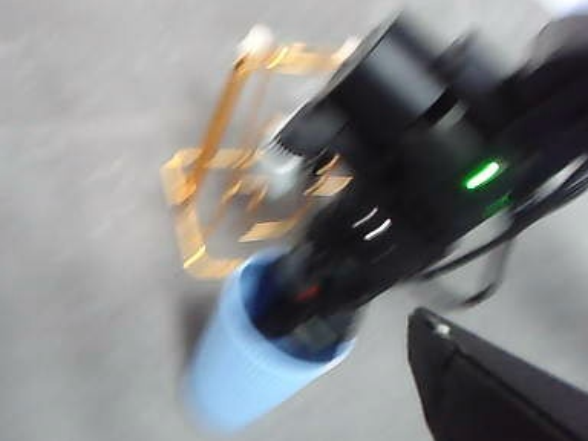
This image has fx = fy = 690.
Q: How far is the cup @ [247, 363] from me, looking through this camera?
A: 38.3 centimeters.
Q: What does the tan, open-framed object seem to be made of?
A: It seems to be made of wood.
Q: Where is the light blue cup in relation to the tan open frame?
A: The light blue cup is next to the tan frame, just below it in the photo.
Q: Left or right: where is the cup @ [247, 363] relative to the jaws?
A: Right.
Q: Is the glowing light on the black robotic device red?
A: No, the glowing light is green.
